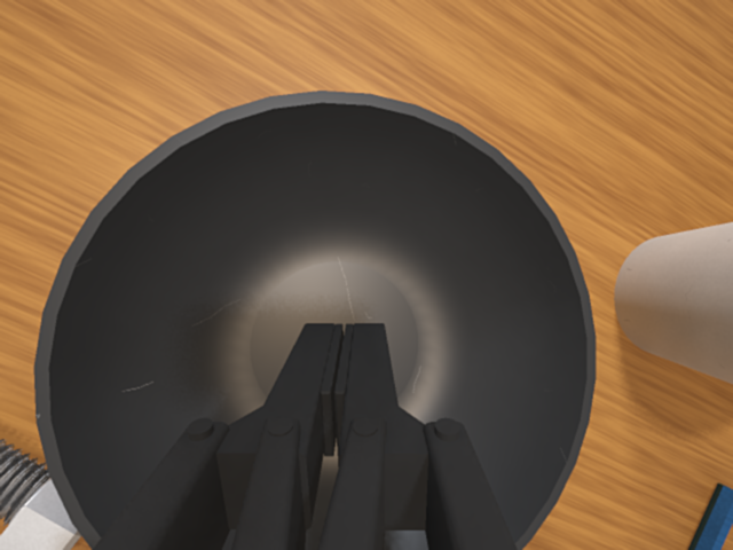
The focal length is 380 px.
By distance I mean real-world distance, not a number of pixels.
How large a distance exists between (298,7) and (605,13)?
0.395 ft

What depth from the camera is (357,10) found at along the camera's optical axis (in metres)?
0.135

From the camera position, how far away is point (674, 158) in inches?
6.25

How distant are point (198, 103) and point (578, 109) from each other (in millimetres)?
142

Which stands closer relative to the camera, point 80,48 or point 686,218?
point 80,48

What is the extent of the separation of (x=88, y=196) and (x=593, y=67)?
190 millimetres

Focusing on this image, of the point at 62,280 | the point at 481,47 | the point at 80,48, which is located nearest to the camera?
the point at 62,280

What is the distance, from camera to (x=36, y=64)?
118 mm

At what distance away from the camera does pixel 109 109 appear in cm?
12.2

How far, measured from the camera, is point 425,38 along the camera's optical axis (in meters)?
0.139

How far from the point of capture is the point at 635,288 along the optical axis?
14.5cm

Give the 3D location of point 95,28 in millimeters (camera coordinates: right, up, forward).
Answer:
(-86, 78, 121)

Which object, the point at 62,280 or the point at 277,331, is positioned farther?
the point at 277,331

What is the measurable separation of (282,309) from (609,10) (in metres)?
0.173

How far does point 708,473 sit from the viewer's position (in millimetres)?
166

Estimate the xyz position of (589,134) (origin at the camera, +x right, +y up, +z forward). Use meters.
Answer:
(0.088, 0.056, 0.152)

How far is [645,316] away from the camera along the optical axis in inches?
5.53
